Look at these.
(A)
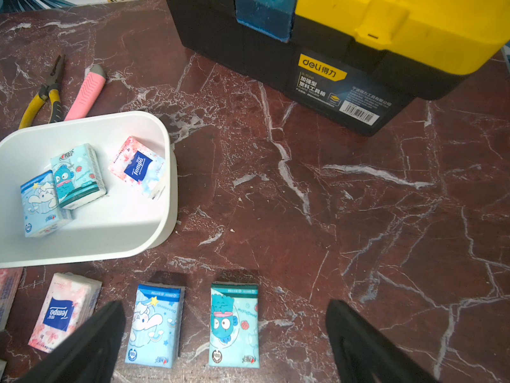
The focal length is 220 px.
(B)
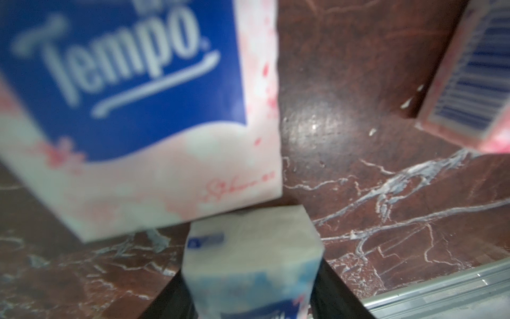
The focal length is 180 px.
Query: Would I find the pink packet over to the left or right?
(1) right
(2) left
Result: (1) right
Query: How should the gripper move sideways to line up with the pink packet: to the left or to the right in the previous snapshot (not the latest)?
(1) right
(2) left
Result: (2) left
